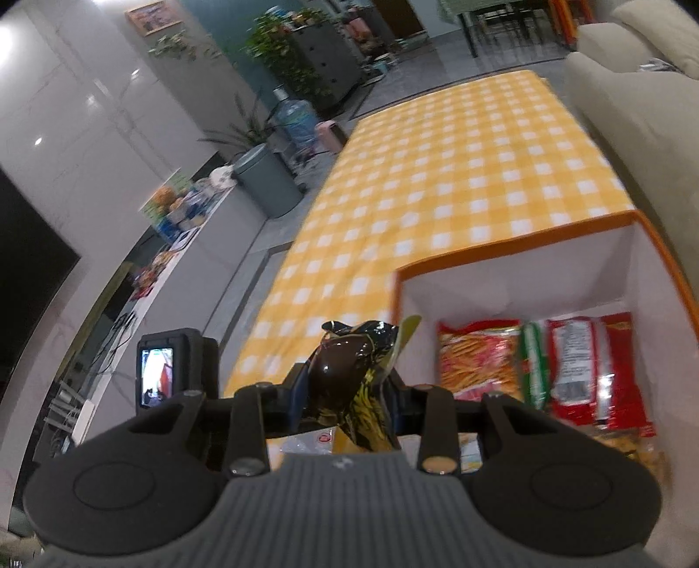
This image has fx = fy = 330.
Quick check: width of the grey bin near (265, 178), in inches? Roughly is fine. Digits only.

10

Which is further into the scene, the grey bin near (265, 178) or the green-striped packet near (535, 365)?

grey bin

